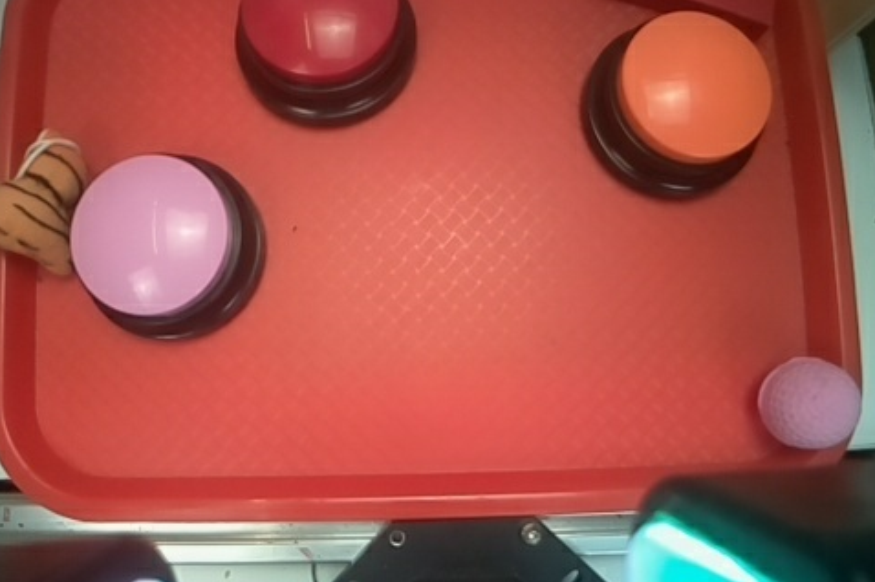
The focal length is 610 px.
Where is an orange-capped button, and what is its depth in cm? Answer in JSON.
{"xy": [692, 88], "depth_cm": 25.6}
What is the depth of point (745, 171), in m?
0.291
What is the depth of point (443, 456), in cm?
28.1
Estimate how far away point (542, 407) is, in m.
0.283
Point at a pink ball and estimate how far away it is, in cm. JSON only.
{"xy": [810, 399], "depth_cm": 26.2}
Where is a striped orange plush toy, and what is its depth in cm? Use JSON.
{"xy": [30, 207], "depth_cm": 25.1}
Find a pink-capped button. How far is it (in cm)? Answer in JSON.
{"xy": [154, 238], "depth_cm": 25.1}
